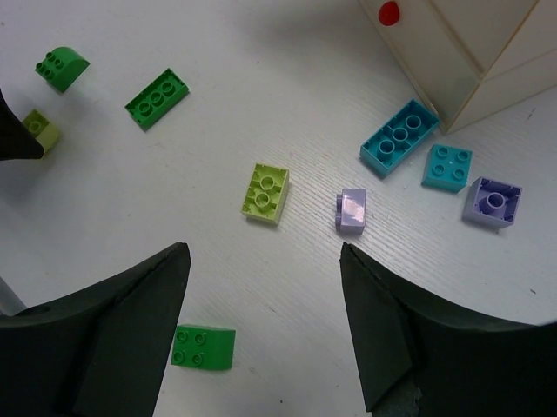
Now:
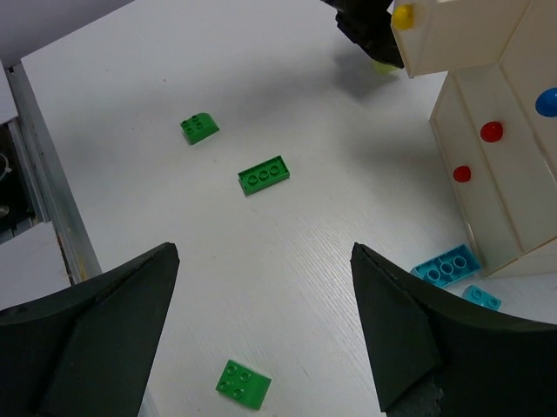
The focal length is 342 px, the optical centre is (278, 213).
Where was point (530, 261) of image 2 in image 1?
[494, 87]
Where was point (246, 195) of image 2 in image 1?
[144, 129]
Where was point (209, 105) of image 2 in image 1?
[67, 37]
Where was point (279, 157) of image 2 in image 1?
[169, 71]
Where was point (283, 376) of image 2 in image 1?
[247, 322]
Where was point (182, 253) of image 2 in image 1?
[89, 223]
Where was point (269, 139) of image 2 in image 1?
[152, 54]
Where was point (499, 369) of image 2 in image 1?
on the gripper
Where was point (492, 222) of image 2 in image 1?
[438, 56]
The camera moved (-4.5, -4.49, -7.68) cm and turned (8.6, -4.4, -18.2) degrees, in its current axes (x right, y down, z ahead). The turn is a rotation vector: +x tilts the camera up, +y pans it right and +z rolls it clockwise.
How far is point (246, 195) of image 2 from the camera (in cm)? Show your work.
In image 1: (144, 129)
Lens distortion: small
Without the rotation = (144, 129) rotated by (-8.6, 4.4, 18.2) degrees = (200, 151)
Shift in x = 200 - 246 = -46 px
Pixels from centre = 200 - 278 = -78 px
Depth = (focal length × move right - pixels from centre × move ahead) / shift = (342 × (-4.5) - (-78) × (-7.68)) / (-46) = (-1539 - 599.04) / (-46) = -2138.04 / (-46) = 46.5 cm
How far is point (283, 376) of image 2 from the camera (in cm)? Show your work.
In image 1: (247, 322)
Lens distortion: small
Without the rotation = (247, 322) rotated by (-8.6, 4.4, 18.2) degrees = (229, 368)
Shift in x = 229 - 283 = -54 px
Pixels from centre = 229 - 278 = -49 px
Depth = (focal length × move right - pixels from centre × move ahead) / shift = (342 × (-4.5) - (-49) × (-7.68)) / (-54) = (-1539 - 376.32) / (-54) = -1915.32 / (-54) = 35.5 cm
